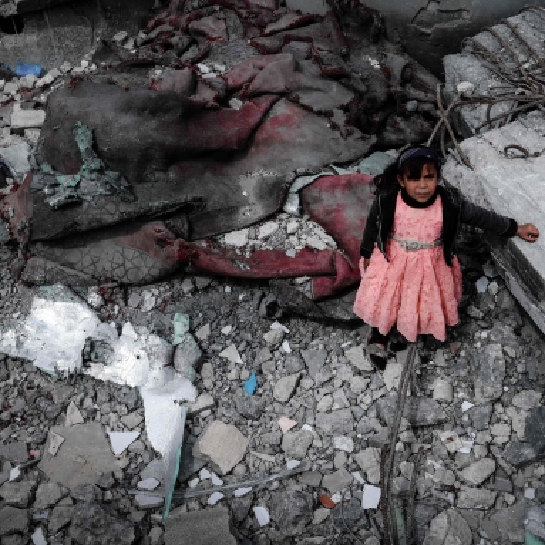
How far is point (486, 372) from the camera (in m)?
2.607
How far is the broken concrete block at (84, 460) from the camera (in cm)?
245.3
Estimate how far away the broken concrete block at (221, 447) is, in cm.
247.9
